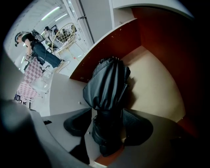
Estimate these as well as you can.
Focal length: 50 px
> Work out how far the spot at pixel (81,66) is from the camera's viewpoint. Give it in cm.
Its depth is about 13.5 centimeters.
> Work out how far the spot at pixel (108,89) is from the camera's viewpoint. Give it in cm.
Its depth is about 8.5 centimeters.
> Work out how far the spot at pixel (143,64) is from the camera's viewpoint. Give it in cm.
Its depth is about 11.6 centimeters.
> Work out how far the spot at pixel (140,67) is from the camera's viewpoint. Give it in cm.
Its depth is about 11.9 centimeters.
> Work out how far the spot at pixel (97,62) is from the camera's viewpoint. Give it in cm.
Its depth is about 14.2 centimeters.
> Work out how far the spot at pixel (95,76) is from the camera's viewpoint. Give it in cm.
Its depth is about 9.8 centimeters.
